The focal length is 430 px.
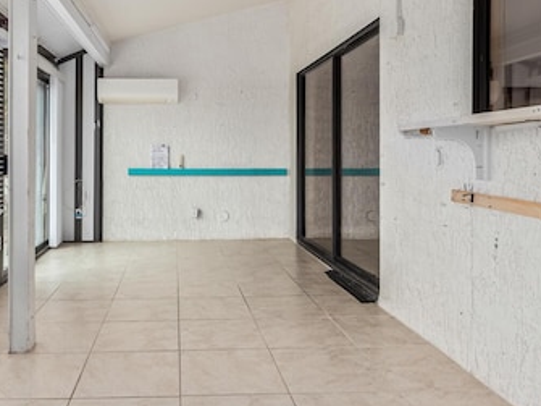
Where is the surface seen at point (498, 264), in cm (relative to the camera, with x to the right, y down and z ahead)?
(104, 27, 238)

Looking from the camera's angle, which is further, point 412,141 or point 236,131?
point 236,131

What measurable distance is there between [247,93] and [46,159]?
287cm

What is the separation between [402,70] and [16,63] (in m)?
2.51

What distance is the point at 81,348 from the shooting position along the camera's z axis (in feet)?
8.23

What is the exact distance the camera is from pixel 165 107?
5.64 meters

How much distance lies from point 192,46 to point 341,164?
2.79 metres

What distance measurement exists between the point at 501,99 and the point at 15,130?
260 centimetres

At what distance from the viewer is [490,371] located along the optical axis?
247cm

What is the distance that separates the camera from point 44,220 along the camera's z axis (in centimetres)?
510

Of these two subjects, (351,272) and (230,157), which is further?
(230,157)

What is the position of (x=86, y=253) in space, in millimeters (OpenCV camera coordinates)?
(-2246, 613, 4951)

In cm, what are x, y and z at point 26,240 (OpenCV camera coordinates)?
(-145, 23, 235)

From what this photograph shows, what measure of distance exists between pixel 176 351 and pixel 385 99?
7.50 feet

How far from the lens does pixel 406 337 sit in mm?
3051

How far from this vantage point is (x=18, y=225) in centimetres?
232

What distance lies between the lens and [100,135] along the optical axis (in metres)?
5.44

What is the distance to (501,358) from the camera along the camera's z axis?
94.1 inches

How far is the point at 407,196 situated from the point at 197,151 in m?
3.34

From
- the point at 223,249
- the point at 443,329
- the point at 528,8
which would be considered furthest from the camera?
the point at 223,249

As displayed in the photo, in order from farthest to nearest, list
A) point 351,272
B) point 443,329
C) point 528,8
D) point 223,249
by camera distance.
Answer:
1. point 223,249
2. point 351,272
3. point 443,329
4. point 528,8

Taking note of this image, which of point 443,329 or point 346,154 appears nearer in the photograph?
point 443,329

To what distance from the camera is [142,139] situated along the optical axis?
5.62m
